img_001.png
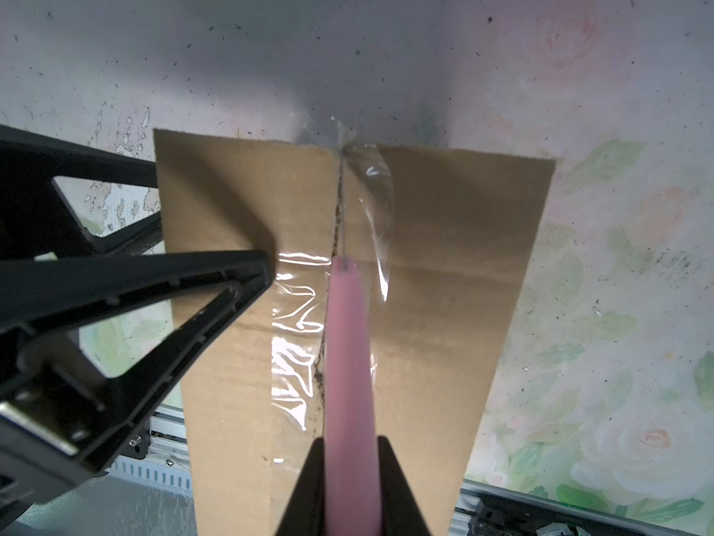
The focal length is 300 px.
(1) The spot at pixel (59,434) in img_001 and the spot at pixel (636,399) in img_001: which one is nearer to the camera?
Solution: the spot at pixel (59,434) in img_001
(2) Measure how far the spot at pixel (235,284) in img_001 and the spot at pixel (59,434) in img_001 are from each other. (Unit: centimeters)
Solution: 6.1 centimetres
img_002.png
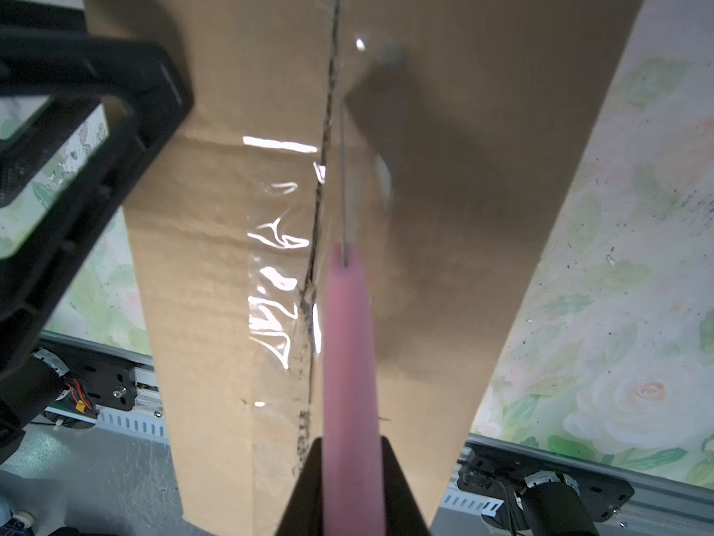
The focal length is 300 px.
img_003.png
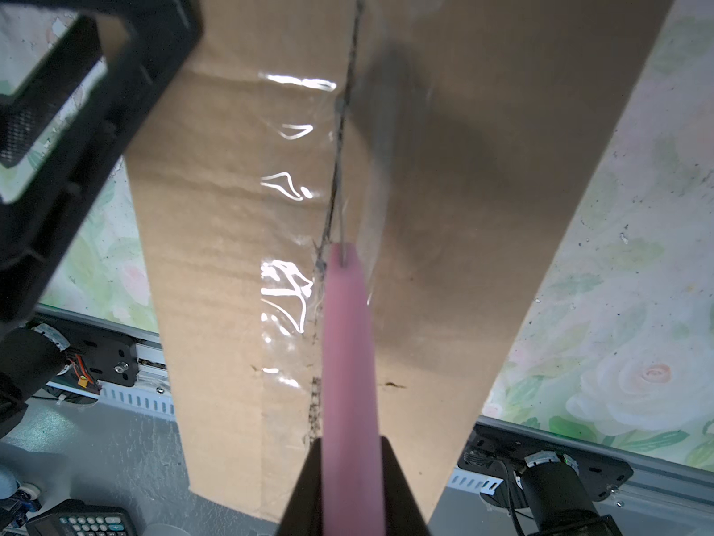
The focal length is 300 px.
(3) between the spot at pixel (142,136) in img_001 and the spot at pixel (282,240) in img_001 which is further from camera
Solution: the spot at pixel (142,136) in img_001
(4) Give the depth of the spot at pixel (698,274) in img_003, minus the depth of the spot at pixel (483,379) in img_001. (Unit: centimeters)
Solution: 15.5 centimetres
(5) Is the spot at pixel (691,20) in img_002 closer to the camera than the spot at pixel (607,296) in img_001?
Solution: yes
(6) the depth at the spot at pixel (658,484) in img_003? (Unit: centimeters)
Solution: 38.4 centimetres
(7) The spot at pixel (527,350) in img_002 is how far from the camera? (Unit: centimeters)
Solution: 30.5 centimetres
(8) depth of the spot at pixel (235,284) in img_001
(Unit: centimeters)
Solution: 10.6 centimetres
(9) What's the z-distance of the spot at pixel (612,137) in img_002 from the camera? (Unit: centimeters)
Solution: 23.3 centimetres
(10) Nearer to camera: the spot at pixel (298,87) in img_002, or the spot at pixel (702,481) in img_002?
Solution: the spot at pixel (298,87) in img_002
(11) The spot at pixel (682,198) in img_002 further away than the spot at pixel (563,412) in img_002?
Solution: no
